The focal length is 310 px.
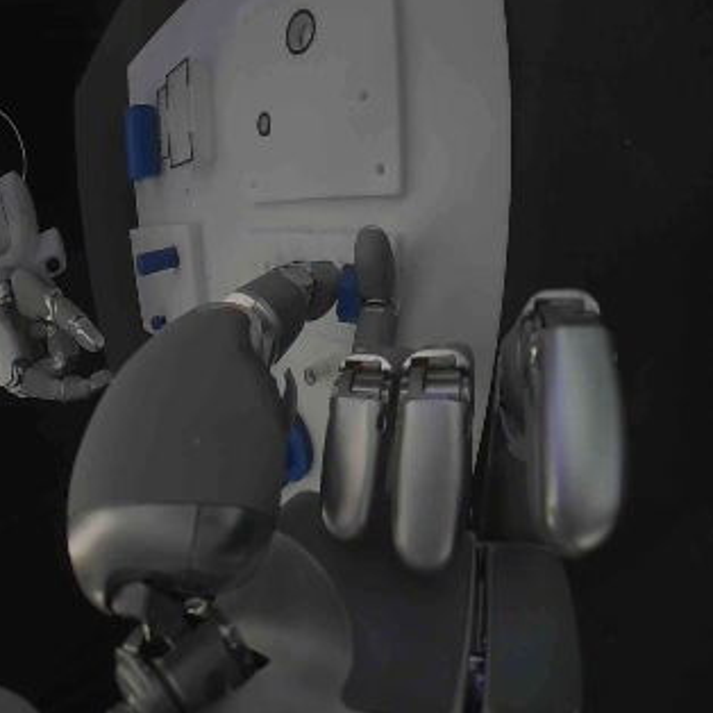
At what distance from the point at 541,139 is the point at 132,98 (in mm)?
388

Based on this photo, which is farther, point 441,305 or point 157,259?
point 157,259

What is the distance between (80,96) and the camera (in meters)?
0.333

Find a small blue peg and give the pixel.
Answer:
[348, 296]

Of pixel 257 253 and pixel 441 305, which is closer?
pixel 441 305

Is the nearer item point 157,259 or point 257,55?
point 257,55

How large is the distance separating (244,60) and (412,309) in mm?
166

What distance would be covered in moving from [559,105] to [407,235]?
0.089 meters

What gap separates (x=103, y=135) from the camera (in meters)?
0.304

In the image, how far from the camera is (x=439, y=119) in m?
0.124

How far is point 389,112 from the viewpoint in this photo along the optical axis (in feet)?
0.410

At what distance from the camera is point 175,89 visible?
17.3 centimetres

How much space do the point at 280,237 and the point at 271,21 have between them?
0.363ft

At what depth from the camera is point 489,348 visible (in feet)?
0.478

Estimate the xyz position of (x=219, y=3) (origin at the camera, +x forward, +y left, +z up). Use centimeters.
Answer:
(15.2, 9.7, 21.2)

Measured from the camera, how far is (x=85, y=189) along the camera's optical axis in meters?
0.390

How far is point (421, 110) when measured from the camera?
0.126 m

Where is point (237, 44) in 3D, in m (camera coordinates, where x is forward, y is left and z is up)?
(0.149, 0.074, 0.165)
